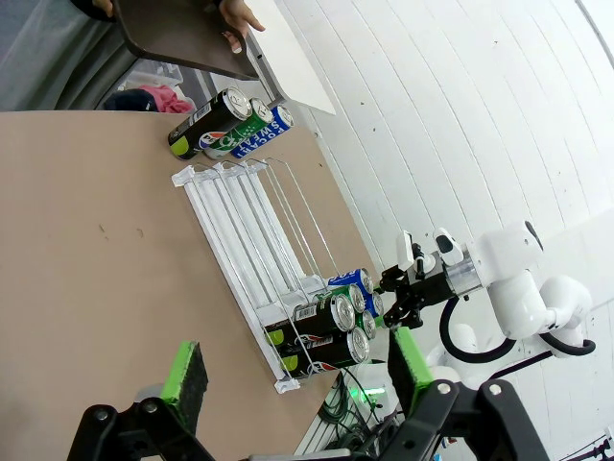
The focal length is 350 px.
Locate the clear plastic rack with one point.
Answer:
[245,225]

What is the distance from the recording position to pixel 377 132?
6.523 feet

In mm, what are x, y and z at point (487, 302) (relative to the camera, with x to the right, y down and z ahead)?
(1103, 411, 1887)

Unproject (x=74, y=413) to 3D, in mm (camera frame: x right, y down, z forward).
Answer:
(-223, 172, 249)

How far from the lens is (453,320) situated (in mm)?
1999

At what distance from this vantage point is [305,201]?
86.8cm

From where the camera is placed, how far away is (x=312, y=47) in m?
1.991

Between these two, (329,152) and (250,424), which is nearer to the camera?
(250,424)

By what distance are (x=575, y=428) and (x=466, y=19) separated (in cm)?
298.5

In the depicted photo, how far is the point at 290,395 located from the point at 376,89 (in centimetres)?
184.6

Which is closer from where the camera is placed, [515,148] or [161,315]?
[161,315]

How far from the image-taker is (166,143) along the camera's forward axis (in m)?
0.506

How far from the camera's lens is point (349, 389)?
0.974 m

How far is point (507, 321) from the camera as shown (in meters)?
0.522

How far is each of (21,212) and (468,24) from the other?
219.9 cm

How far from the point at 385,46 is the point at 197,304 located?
6.389 feet

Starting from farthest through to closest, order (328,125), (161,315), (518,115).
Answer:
(328,125) > (518,115) > (161,315)

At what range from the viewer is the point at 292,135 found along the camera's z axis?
0.962 m
